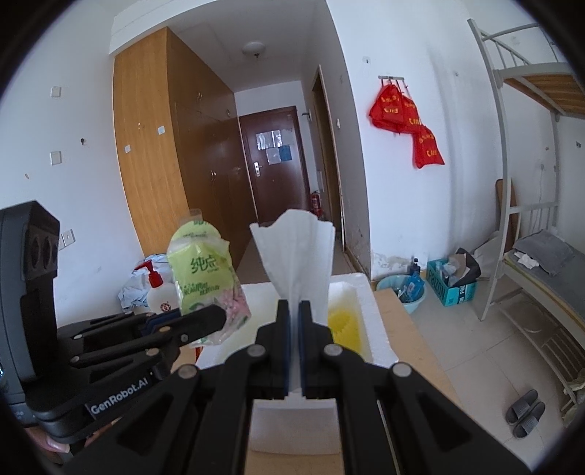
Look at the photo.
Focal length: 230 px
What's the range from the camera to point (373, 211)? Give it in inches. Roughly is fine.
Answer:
Somewhere near 57 inches.
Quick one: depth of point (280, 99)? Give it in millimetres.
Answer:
3289 millimetres.
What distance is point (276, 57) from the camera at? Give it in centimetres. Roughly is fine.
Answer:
The depth is 212 centimetres.
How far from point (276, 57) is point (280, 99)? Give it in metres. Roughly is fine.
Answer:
1.17 metres or so.
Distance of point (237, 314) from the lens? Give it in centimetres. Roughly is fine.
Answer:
15 centimetres from the camera.
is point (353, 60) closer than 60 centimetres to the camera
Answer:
nope
